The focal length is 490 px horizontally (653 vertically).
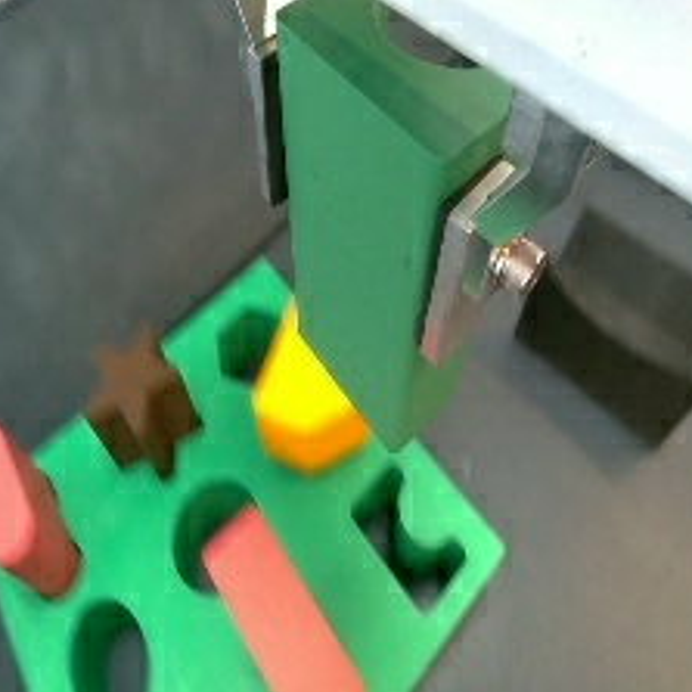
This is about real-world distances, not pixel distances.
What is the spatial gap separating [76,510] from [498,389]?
301 mm

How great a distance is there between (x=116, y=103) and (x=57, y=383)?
16.7 centimetres

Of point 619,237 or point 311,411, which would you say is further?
point 619,237

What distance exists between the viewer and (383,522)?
0.331 m

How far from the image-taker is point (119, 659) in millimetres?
296

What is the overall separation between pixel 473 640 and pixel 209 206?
319mm

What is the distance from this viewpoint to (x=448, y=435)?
0.364m

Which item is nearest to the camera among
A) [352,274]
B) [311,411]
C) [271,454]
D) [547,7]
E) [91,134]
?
[547,7]

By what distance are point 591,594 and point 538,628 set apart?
0.040 metres

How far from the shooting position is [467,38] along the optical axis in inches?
3.05

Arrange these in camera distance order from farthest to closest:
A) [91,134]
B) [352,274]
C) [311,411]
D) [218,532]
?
[91,134] → [218,532] → [311,411] → [352,274]

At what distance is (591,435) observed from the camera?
36.4 centimetres

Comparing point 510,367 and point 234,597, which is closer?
point 234,597

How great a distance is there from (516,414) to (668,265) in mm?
154

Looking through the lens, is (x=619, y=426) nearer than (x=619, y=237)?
Yes

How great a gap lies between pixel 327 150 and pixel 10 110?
31.1 centimetres

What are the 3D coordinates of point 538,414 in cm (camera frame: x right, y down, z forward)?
(14.5, 3.9, 37.2)

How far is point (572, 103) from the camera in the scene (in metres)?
0.070

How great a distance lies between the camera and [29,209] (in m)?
0.339

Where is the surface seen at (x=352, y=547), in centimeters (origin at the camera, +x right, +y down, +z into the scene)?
(0.3, 8.7, 27.9)

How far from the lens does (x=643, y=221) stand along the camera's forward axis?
1.505 feet

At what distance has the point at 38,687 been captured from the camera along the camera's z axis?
0.247m

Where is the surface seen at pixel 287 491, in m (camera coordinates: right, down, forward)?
(-0.036, 0.066, 0.293)
